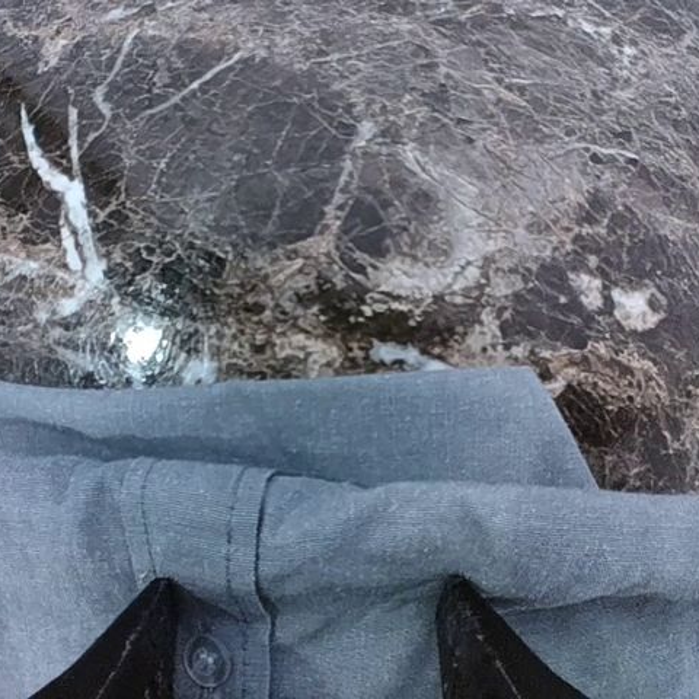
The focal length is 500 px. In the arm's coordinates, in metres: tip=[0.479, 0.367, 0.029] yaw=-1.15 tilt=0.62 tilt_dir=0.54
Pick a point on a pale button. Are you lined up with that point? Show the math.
Pale button: at (203, 663)
Going straight down, the gripper lands at: (307, 603)
Offset right in the image ≈ -0.022 m
Offset up in the image ≈ -0.015 m
Image right, in the arm's axes = (cos(yaw), sin(yaw)) = (cos(-1.15), sin(-1.15)) = (0.408, -0.913)
Image up, in the arm's axes = (-sin(yaw), cos(yaw)) = (0.913, 0.408)
Move = offset right × image right + offset up × image up = -0.022 × (0.408, -0.913) + (-0.015) × (0.913, 0.408) = (-0.023, 0.014) m
Target = tip + move = (0.479, 0.367) + (-0.023, 0.014) = (0.456, 0.381) m
Length of the move = √((-0.023)² + 0.014²) = 0.027 m
Lined up (within 0.02 m)? 0.027 ≥ 0.02, so no
